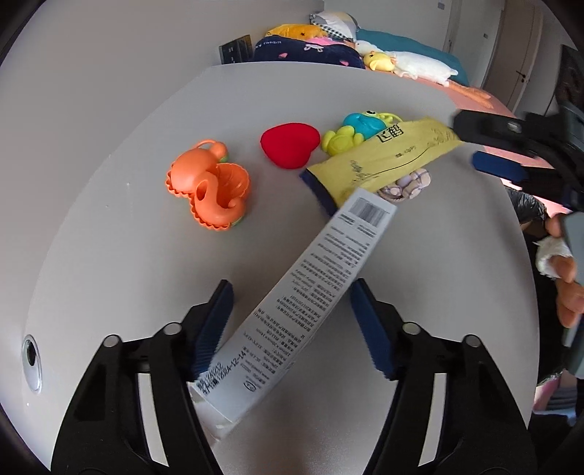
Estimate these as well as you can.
From the lens, the small crumpled wrapper at pixel (405, 186) is about 150 mm away.
Measured from the camera, the red heart at pixel (288, 144) is 160 mm away.
Comparing the grey table at pixel (120, 263) and the long white printed carton at pixel (310, 289), the more distant object is the grey table.
In the comparison between the blue-green frog toy at pixel (354, 132) and the yellow paper package at pixel (383, 161), the closer to the camera is the yellow paper package.
